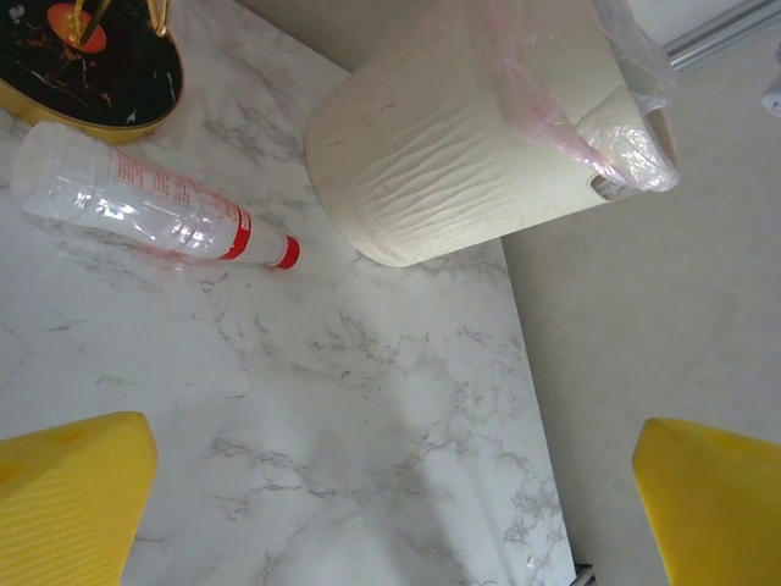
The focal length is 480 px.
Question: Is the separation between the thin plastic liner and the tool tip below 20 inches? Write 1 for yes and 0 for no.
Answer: 1

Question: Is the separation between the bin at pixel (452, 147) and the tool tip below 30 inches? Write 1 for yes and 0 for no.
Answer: 1

